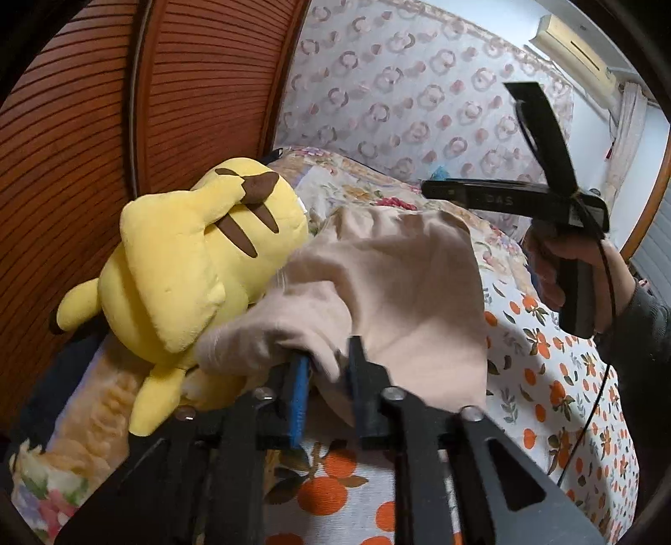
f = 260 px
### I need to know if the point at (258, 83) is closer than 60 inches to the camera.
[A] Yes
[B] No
A

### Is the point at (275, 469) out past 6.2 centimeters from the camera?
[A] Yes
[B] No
A

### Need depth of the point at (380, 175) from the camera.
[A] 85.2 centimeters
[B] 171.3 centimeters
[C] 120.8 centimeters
C

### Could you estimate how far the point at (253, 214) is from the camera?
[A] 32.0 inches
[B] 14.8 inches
B

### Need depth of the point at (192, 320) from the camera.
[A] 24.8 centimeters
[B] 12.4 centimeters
A

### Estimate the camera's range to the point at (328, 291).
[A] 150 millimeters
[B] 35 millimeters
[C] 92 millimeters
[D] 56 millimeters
A

